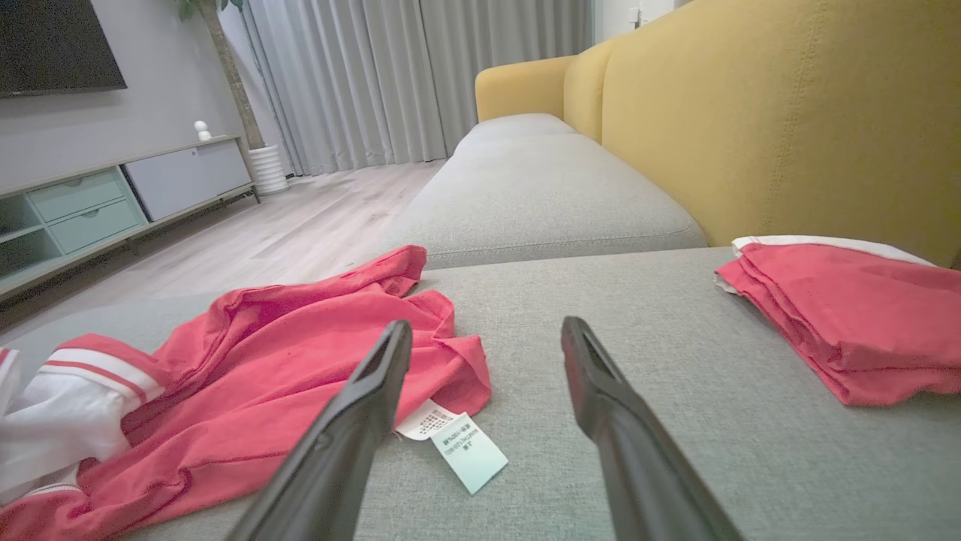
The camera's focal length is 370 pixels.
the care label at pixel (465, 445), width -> 2.4 centimeters
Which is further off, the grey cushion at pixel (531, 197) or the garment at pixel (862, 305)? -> The grey cushion
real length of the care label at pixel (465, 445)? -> 3.4 centimeters
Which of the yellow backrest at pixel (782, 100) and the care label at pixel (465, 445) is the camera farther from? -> The yellow backrest
